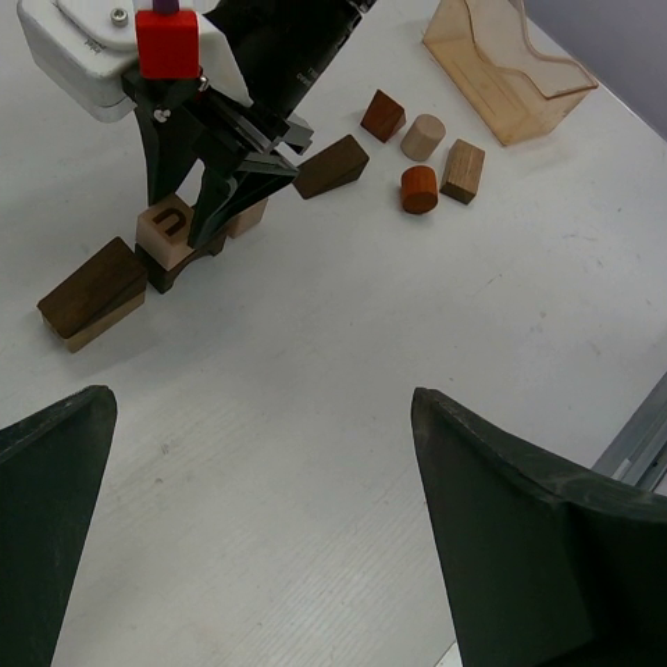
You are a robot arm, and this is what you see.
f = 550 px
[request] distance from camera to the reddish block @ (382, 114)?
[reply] 48.2 cm
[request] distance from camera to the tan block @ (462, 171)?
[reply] 48.7 cm
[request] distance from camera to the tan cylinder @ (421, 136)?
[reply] 47.8 cm
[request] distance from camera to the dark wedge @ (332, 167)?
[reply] 45.0 cm
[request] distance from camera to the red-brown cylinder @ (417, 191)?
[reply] 45.0 cm
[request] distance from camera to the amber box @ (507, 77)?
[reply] 50.6 cm
